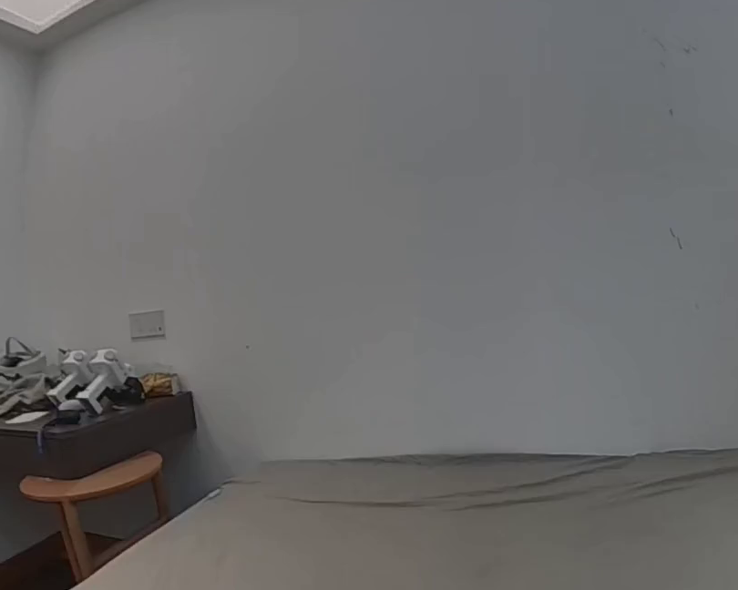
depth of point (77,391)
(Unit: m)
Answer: Approximately 1.615 metres.
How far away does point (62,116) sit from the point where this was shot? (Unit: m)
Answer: Point (62,116) sits about 2.028 metres away.
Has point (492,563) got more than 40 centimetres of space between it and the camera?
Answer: Yes
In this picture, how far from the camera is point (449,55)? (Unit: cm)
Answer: It's 151.2 centimetres away.
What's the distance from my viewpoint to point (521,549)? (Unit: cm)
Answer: Roughly 89.3 centimetres from the viewpoint.
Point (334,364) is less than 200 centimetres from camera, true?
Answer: Yes
